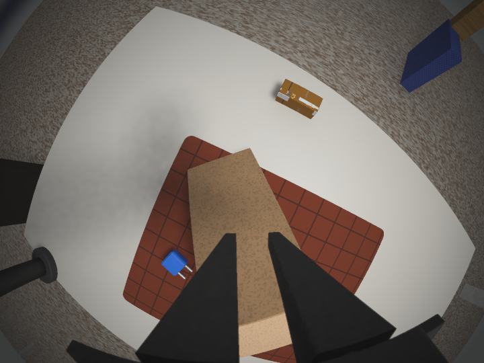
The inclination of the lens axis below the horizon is 88 deg.
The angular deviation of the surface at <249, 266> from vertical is 45 deg.
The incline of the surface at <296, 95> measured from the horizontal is 0 deg.
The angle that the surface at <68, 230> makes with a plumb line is 90 deg.
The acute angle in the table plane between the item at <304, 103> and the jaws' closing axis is 28 deg.
